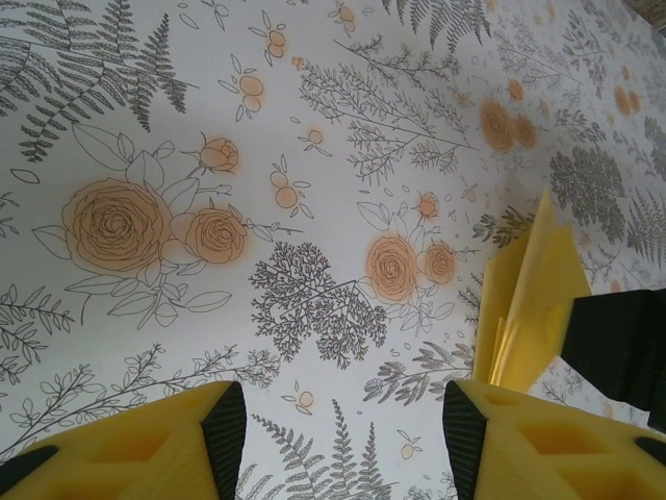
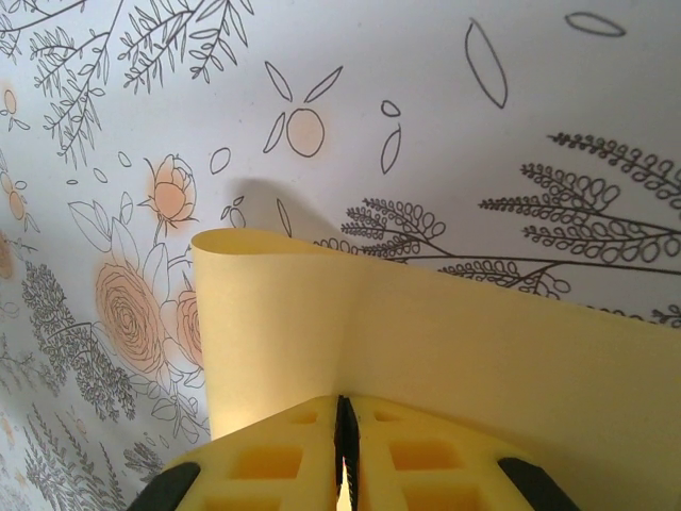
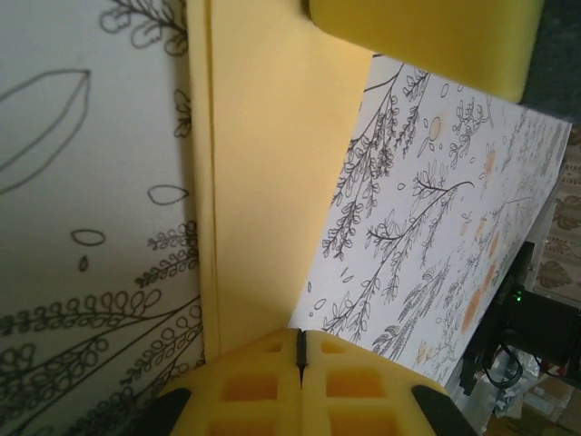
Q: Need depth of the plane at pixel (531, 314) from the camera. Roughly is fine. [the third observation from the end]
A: ~26 centimeters.
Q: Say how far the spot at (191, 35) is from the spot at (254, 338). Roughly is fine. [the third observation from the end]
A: ~15 centimeters.
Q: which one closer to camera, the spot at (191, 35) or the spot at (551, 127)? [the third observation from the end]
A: The spot at (191, 35).
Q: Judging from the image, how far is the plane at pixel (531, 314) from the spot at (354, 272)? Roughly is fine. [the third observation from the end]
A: ~13 centimeters.
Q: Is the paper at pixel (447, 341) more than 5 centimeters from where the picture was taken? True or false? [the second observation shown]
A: True.
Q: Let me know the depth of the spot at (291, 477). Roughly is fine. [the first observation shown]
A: ~19 centimeters.
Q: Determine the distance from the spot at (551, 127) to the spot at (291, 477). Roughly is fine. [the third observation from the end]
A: ~37 centimeters.
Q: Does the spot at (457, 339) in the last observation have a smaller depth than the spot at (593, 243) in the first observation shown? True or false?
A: True.
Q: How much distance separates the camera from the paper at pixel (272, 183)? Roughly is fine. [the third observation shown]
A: ~7 centimeters.
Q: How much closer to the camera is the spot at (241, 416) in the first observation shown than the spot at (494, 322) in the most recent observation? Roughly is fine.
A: 25 centimeters.
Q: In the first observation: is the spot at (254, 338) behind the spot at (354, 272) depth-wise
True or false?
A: False.
